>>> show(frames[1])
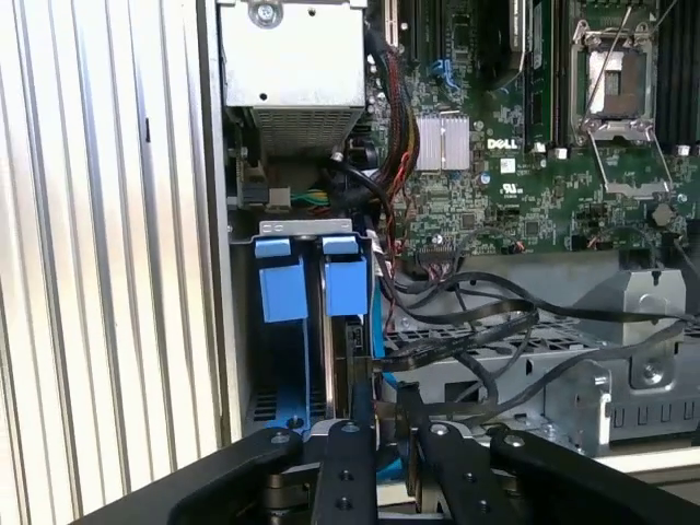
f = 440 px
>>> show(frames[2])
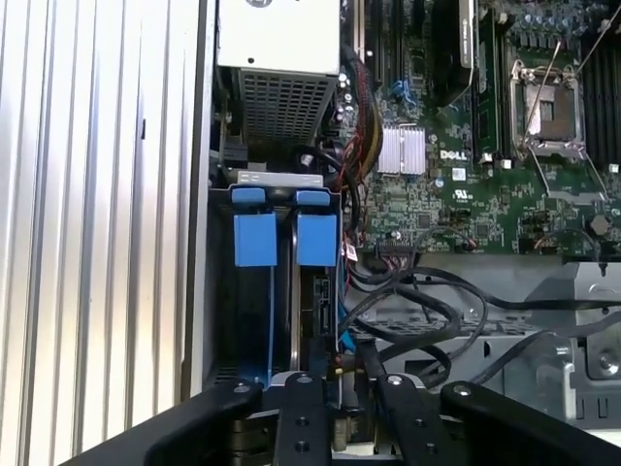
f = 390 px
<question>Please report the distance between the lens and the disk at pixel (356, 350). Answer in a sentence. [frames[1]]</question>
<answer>Its depth is about 21.9 centimetres.</answer>
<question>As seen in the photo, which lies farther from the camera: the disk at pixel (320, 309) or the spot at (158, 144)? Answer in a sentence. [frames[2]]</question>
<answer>The more distant is the spot at (158, 144).</answer>
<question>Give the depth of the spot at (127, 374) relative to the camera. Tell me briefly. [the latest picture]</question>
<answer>Roughly 31.3 centimetres from the viewpoint.</answer>
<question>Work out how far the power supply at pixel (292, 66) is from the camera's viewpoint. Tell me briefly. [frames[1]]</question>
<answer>19.0 centimetres.</answer>
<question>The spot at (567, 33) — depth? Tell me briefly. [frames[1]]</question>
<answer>Roughly 35.2 centimetres from the viewpoint.</answer>
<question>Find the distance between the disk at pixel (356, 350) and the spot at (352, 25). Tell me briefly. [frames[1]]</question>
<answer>Around 15.2 centimetres.</answer>
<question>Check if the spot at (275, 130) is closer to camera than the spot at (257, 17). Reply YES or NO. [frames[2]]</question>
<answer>NO.</answer>
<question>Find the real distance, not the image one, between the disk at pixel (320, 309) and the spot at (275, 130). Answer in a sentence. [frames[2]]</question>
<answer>It comes to 14.0 centimetres.</answer>
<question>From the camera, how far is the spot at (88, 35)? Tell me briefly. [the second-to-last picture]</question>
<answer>Roughly 31.8 centimetres from the viewpoint.</answer>
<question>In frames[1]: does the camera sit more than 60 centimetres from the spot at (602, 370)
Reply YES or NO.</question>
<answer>NO.</answer>
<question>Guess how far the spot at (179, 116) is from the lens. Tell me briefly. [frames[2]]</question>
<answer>About 34.4 centimetres.</answer>
